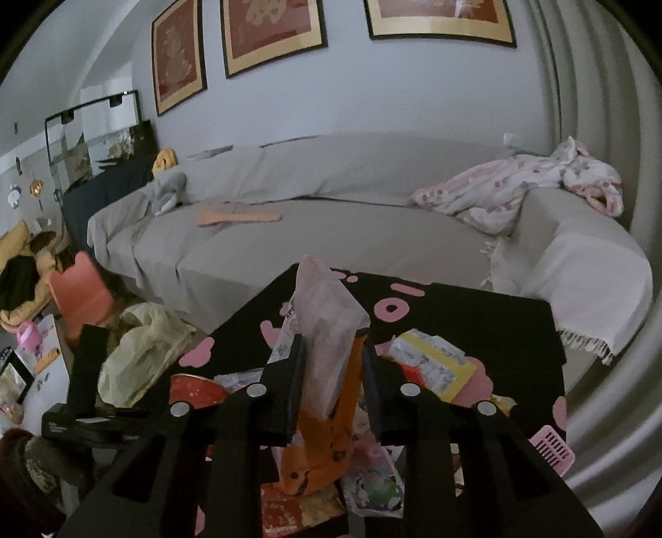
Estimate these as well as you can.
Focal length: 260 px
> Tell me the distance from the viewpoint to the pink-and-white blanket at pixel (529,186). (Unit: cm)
I'd estimate 49.4 cm.
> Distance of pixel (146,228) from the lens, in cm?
It's about 115.7 cm away.
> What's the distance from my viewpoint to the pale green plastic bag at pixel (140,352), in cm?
It's roughly 33.4 cm from the lens.
